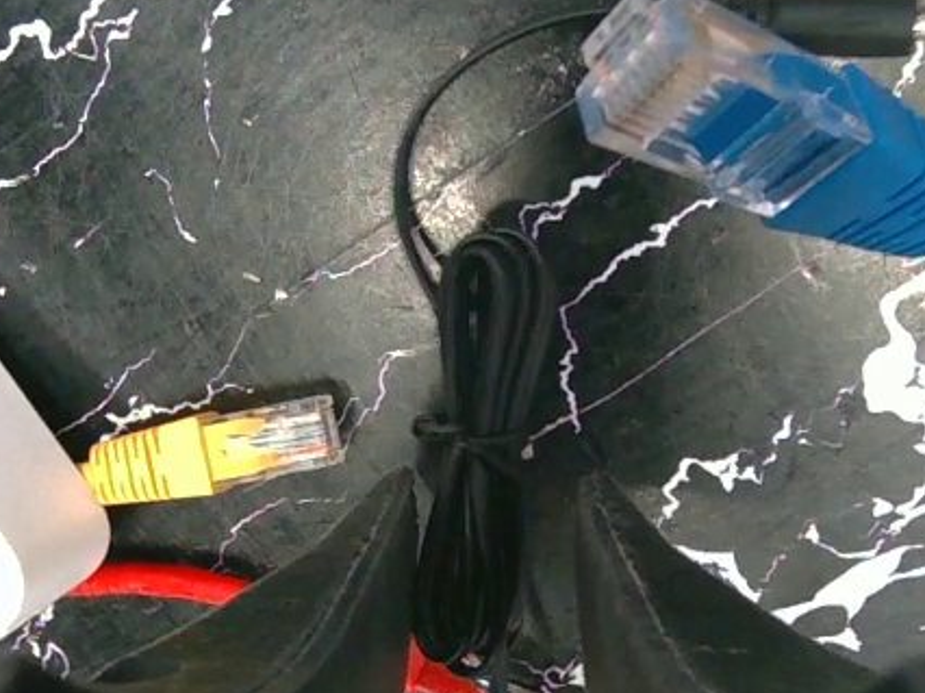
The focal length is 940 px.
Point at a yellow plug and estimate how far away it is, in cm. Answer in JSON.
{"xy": [200, 455], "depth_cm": 15.4}
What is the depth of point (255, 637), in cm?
8.1
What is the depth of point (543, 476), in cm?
15.8
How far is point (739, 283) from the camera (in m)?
0.141
